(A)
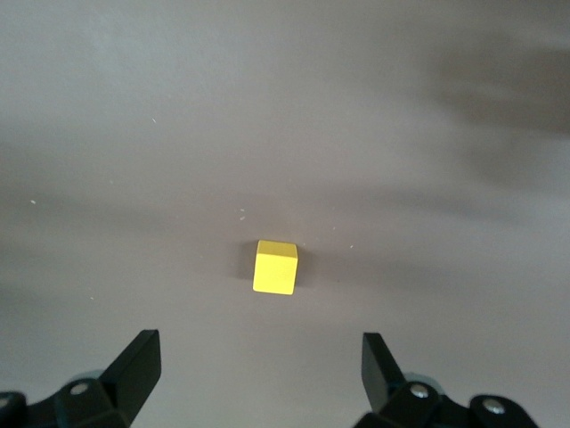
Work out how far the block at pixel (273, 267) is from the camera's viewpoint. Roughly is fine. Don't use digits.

Forty-one centimetres

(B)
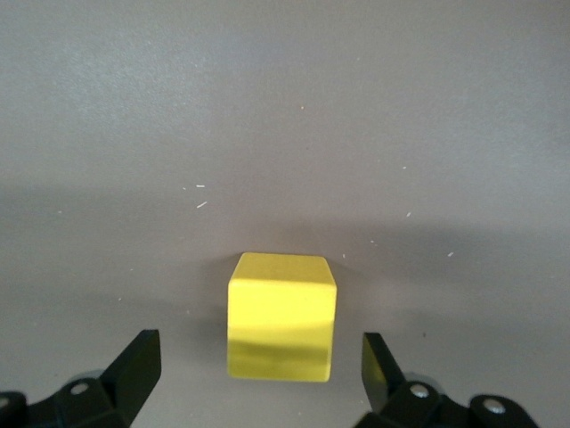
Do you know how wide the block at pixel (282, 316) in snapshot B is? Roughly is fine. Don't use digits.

Five centimetres

